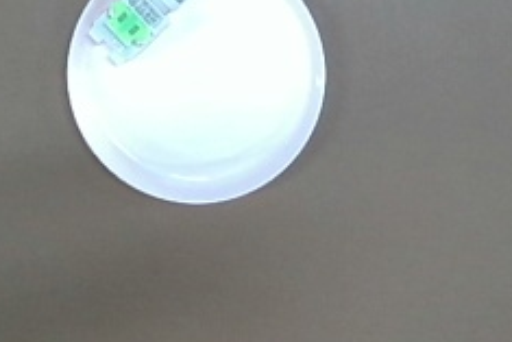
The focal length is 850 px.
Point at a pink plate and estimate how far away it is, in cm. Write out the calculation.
Location: (236, 127)
Opposite edges: (66, 75), (327, 75)
Size in the image = 327 - 66 = 261 px
Physical size ≈ 18.8 cm
Depth = focal length · physical size / size in the image = 850 · 18.8 / 261 = 61.2 cm
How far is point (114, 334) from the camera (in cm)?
64.8
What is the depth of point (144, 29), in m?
0.588
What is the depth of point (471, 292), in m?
0.635
